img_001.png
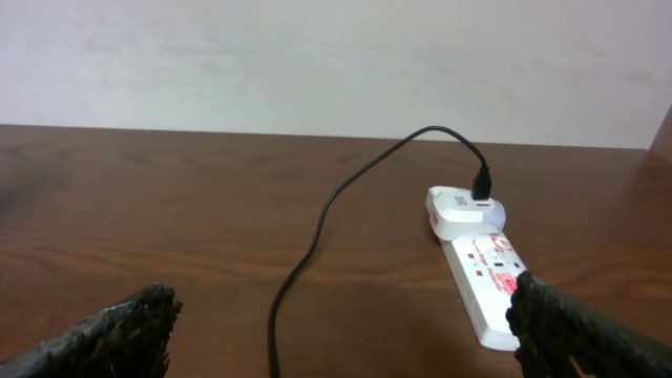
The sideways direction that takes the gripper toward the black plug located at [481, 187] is right.
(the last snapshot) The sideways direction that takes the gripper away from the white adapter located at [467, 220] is left.
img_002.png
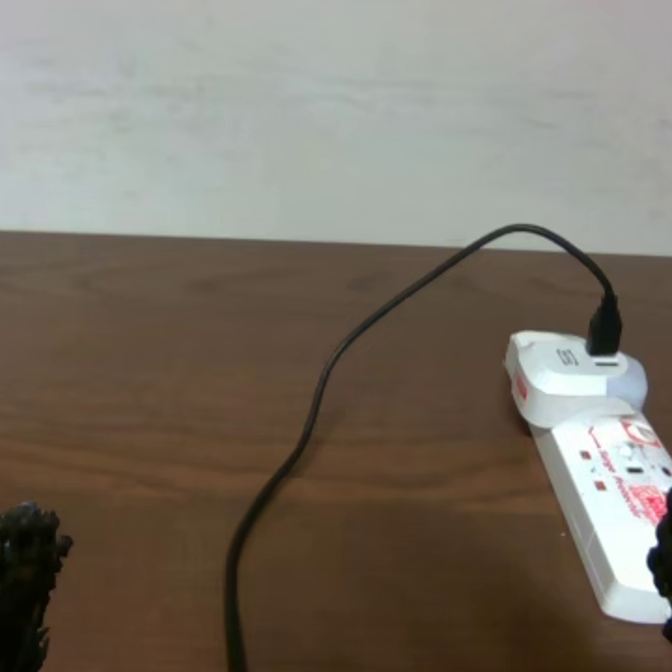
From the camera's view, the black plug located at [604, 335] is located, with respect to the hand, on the right.
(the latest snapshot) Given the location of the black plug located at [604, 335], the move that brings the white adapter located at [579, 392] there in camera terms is 1.7 cm to the right, 3.1 cm up and 0.7 cm forward.
